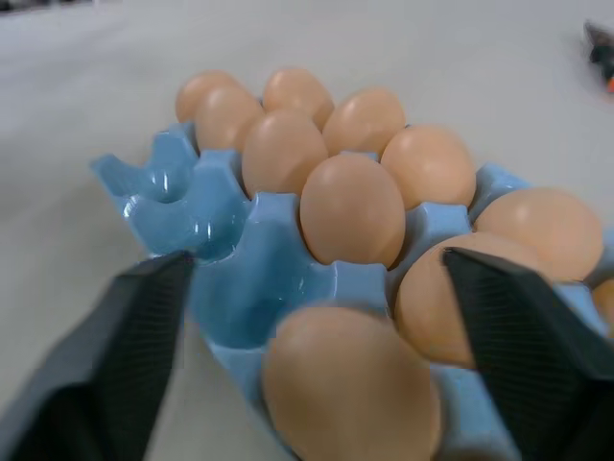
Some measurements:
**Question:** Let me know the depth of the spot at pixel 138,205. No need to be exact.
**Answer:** Roughly 0.18 m.

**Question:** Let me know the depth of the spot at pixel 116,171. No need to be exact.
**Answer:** Roughly 0.19 m.

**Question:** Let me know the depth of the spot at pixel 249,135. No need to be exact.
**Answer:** Roughly 0.19 m.

